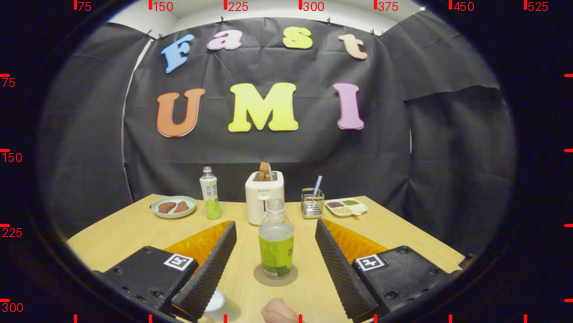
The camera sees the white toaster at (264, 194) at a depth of 47.9 centimetres.
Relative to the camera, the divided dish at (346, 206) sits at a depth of 61.2 centimetres.
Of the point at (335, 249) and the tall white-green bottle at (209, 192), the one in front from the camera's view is the point at (335, 249).
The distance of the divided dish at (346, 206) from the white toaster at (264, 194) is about 35.5 centimetres.
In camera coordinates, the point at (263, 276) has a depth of 25.8 centimetres.
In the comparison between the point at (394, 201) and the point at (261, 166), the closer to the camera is the point at (261, 166).
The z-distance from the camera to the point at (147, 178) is 68.9 centimetres.
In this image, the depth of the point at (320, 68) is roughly 74.7 centimetres.
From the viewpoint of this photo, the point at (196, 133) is 71.8 centimetres away.
